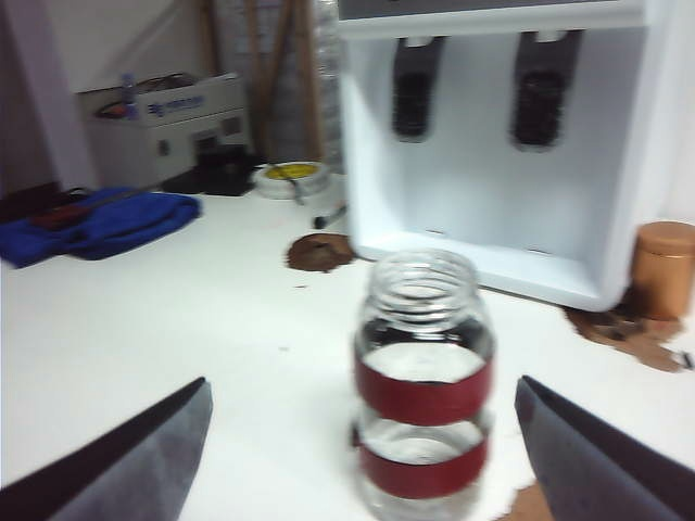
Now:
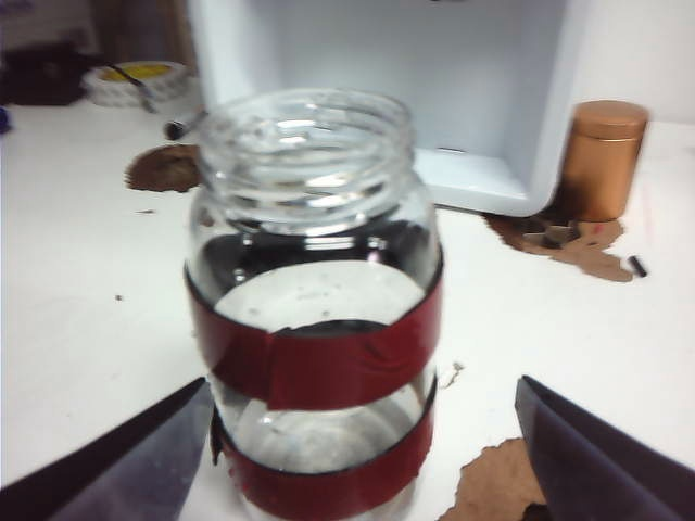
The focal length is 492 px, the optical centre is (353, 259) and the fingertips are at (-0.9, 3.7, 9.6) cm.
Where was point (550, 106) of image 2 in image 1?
[613, 230]
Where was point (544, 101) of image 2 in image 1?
[610, 224]
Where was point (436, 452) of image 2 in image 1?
[494, 473]
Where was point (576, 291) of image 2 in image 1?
[629, 376]
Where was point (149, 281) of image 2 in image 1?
[304, 339]
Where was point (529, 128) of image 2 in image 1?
[600, 242]
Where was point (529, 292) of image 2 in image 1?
[589, 372]
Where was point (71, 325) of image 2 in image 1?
[254, 364]
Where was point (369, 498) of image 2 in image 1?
[442, 488]
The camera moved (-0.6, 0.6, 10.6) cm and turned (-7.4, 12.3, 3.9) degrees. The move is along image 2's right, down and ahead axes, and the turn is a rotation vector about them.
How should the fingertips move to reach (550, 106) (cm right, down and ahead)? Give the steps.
Same point in image 1: (613, 230)
Lens distortion: small
Corrected for the turn = (613, 230) rotated by (7.4, -12.3, -3.9) degrees = (489, 157)
Disparity in x = 489 - 550 = -61 px
Pixels from centre = 489 - 353 = 136 px
Depth = (focal length * move right - pixels from centre * move ahead) / disparity = (492 * (-0.6) - 136 * 10.6) / (-61) = (-295.2 - 1441.6) / (-61) = -1736.8 / (-61) = 28.5 cm
Right of the camera = (x - centre x) * depth / focal length = (550 - 353) * 28.5 / 492 = 11.4 cm
Down from the camera = (y - centre y) * depth / focal length = (106 - 259) * 28.5 / 492 = -8.9 cm
From the fingertips = (right, down, depth) - fingertips = (11.4, -8.9, 28.5) - (-0.9, 3.7, 9.6) = (12.3, -12.6, 18.9) cm
Between the fingers? no
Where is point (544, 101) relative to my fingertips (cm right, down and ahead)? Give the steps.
Same point in image 1: (610, 224)
Lens distortion: small
Corrected for the turn = (610, 224) rotated by (7.4, -12.3, -3.9) degrees = (486, 152)
Disparity in x = 486 - 544 = -58 px
Pixels from centre = 486 - 353 = 133 px
Depth = (focal length * move right - pixels from centre * move ahead) / disparity = (492 * (-0.6) - 133 * 10.6) / (-58) = (-295.2 - 1409.8) / (-58) = -1705 / (-58) = 29.4 cm
Right of the camera = (x - centre x) * depth / focal length = (544 - 353) * 29.4 / 492 = 11.4 cm
Down from the camera = (y - centre y) * depth / focal length = (101 - 259) * 29.4 / 492 = -9.4 cm
From the fingertips = (right, down, depth) - fingertips = (11.4, -9.4, 29.4) - (-0.9, 3.7, 9.6) = (12.3, -13.1, 19.8) cm
Between the fingers? no
